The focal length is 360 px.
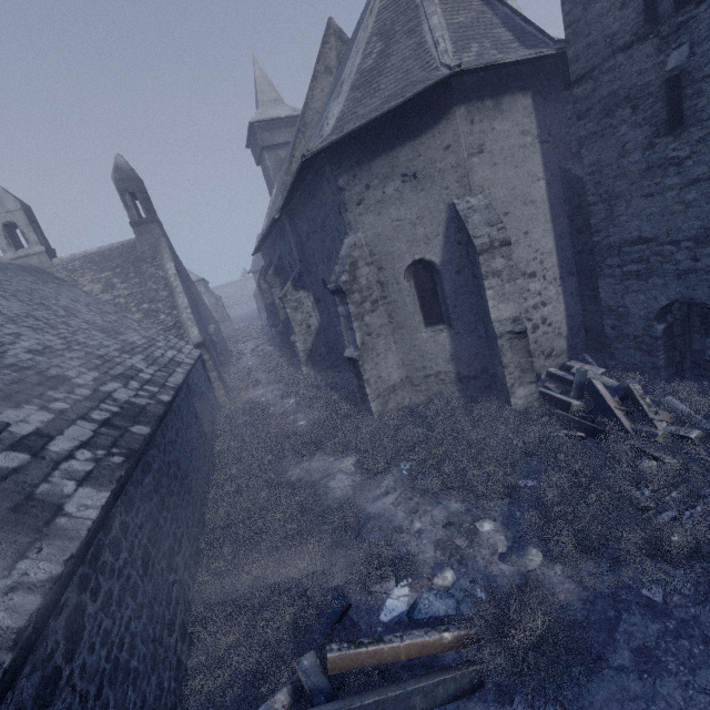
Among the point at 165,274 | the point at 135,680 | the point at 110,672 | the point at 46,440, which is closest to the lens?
the point at 110,672

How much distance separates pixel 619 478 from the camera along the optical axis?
5.52 metres

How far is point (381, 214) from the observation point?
8984 millimetres

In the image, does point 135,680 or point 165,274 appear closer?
point 135,680

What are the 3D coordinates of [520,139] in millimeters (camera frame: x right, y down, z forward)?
(3719, -4839, 7961)

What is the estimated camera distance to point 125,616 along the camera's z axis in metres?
3.79

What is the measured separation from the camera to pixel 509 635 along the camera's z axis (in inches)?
145

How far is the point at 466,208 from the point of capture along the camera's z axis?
7.71 meters

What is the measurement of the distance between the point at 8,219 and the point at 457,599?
80.6 feet

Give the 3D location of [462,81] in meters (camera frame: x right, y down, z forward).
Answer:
(2.21, -5.64, 7.32)

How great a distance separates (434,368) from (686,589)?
654cm

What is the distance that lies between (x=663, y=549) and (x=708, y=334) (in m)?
5.39

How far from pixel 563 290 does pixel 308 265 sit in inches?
387

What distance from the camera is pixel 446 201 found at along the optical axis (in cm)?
811

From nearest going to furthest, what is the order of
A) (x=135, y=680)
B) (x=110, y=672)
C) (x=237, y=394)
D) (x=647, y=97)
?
(x=110, y=672)
(x=135, y=680)
(x=647, y=97)
(x=237, y=394)

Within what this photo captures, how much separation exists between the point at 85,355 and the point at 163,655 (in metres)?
6.67

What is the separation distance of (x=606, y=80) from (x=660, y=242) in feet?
10.6

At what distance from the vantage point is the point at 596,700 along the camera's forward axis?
3.28m

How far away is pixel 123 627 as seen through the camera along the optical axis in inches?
145

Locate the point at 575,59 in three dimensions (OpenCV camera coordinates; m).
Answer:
(4.36, -5.85, 7.03)

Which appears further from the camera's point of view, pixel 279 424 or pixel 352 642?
pixel 279 424

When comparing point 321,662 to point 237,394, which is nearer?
point 321,662

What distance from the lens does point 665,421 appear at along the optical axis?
6.01 metres
